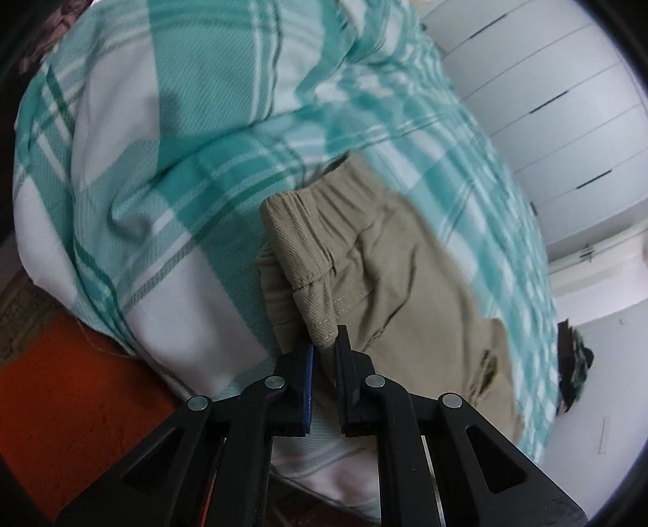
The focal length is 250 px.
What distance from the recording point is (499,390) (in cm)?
27.6

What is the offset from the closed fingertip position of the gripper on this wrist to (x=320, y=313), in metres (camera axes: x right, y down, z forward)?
(0.000, -0.015, -0.022)

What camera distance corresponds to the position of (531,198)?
1.597m

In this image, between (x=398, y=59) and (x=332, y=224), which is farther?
(x=398, y=59)

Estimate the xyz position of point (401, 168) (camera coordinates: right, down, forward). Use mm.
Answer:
(109, -136, 310)

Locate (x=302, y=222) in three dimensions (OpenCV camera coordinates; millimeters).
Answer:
(-9, -23, 125)

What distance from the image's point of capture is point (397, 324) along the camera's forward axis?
15.8 cm

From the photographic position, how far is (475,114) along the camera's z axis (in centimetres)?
150.0

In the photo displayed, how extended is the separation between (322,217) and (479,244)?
379 mm

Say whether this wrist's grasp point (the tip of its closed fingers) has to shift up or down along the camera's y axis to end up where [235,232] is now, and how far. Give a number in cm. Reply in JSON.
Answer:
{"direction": "up", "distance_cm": 5.4}

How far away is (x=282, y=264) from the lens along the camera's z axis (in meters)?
0.112

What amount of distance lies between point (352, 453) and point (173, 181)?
201mm

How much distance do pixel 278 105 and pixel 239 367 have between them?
18.9 centimetres

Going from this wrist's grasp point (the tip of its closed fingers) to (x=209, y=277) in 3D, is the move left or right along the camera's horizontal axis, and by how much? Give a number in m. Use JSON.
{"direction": "left", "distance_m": 0.061}

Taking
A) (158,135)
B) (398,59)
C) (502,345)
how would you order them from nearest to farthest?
(158,135), (502,345), (398,59)

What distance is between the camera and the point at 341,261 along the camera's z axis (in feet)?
0.475

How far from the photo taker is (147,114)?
0.273 ft

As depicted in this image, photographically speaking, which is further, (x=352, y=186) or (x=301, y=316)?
(x=352, y=186)

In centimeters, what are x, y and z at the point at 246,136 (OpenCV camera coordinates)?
(-4.9, -8.7, 14.4)

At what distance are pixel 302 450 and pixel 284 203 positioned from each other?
153 millimetres

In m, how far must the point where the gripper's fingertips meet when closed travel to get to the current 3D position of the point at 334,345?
0.027

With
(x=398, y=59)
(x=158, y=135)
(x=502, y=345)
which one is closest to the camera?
(x=158, y=135)

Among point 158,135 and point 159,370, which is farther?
point 159,370

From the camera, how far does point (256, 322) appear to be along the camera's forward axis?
129 millimetres

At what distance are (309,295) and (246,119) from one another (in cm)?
12.2

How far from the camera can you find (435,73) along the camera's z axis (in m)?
0.783

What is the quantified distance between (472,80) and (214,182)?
229.3 cm
